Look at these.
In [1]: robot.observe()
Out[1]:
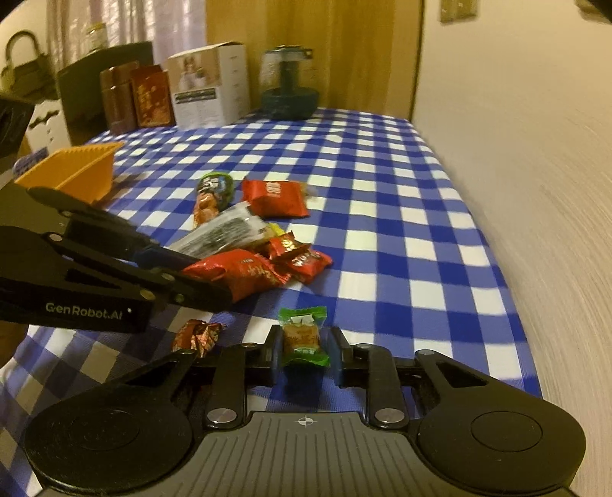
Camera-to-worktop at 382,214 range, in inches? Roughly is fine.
Roughly 11 in
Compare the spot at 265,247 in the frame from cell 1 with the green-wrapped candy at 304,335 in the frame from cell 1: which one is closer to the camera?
The green-wrapped candy at 304,335 in the frame from cell 1
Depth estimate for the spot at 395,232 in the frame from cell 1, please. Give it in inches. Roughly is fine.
Roughly 10 in
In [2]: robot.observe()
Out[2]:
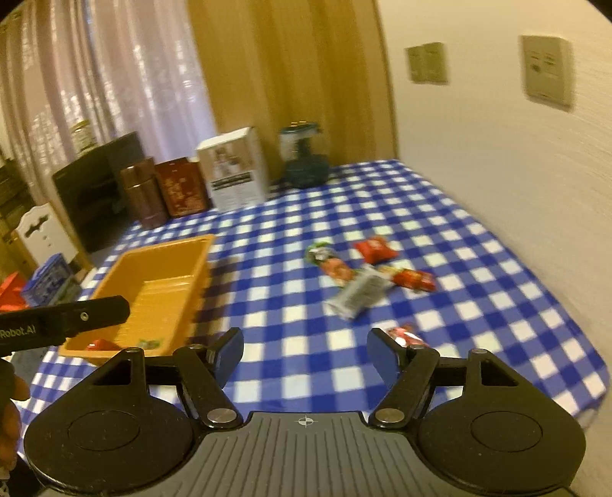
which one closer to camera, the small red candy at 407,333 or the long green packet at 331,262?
The small red candy
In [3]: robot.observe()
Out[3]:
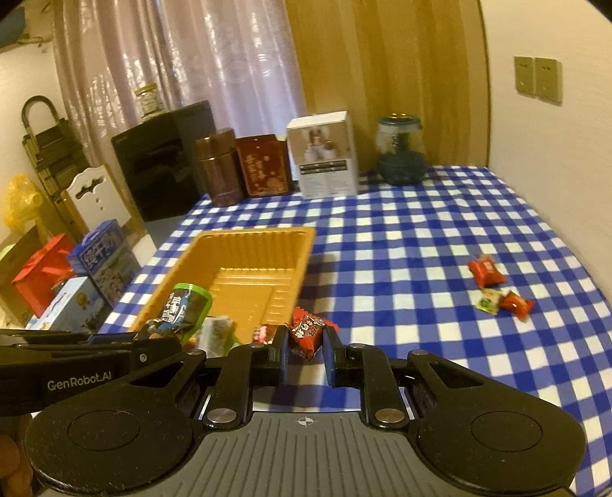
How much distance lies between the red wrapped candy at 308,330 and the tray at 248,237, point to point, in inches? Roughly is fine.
Roughly 14 in
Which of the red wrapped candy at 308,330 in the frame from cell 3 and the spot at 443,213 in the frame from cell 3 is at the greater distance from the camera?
The spot at 443,213 in the frame from cell 3
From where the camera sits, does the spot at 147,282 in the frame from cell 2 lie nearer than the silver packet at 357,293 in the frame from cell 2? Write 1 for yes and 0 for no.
0
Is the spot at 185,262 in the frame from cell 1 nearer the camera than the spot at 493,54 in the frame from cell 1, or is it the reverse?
The spot at 185,262 in the frame from cell 1
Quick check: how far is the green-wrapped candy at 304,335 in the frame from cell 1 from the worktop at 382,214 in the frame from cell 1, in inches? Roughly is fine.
Roughly 7 in
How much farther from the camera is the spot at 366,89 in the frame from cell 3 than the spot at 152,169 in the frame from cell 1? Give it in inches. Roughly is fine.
9 in
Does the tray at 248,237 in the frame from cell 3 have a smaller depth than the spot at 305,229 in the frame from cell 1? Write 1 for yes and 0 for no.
0
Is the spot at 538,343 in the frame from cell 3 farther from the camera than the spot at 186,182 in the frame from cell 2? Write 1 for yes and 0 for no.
0
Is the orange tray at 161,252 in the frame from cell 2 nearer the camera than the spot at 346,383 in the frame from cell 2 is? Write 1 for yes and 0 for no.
0
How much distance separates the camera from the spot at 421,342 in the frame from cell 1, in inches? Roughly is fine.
Roughly 7 in
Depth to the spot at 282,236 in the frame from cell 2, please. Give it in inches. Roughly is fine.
Roughly 22 in
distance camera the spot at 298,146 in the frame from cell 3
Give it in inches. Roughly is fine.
Roughly 24 in
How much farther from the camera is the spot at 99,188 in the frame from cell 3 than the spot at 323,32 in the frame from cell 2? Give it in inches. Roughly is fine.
25 in
